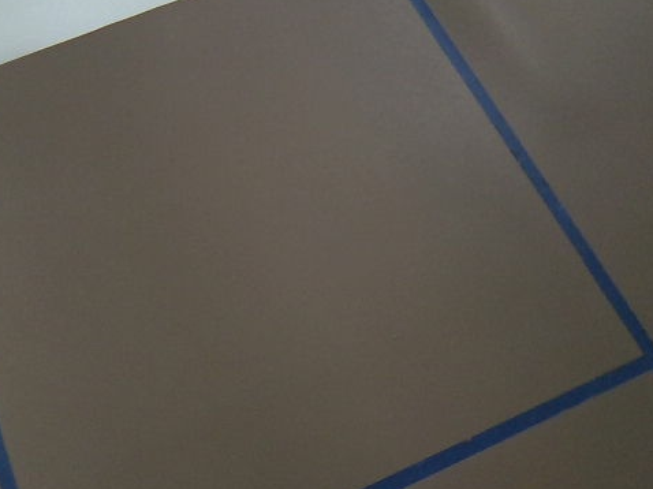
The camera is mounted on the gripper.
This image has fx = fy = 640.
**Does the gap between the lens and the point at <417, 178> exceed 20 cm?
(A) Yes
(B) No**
A

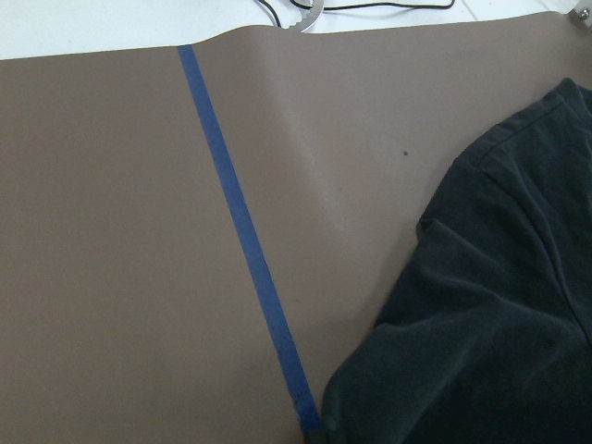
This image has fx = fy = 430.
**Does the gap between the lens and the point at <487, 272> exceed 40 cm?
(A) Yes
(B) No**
B

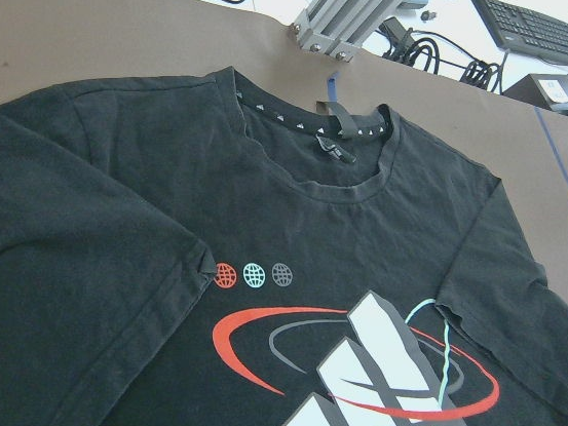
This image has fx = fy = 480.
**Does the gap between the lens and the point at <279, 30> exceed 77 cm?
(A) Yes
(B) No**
B

